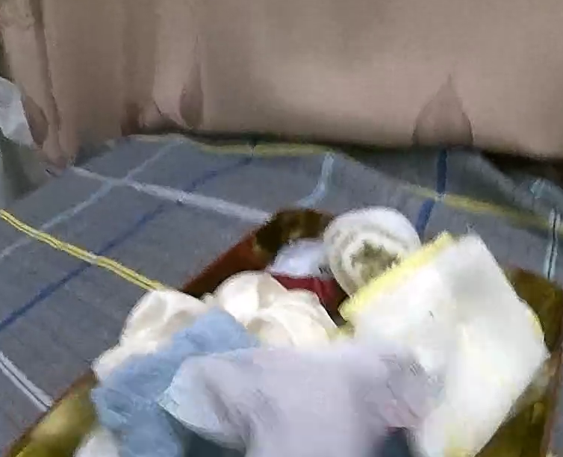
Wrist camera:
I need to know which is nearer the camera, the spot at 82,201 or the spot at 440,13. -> The spot at 440,13
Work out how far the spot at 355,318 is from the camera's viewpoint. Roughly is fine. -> 149 mm
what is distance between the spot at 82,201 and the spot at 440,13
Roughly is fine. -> 377 mm
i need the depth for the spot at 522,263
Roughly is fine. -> 303 mm
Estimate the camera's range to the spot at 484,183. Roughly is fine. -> 355 mm
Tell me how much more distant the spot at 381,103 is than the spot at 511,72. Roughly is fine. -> 60 mm
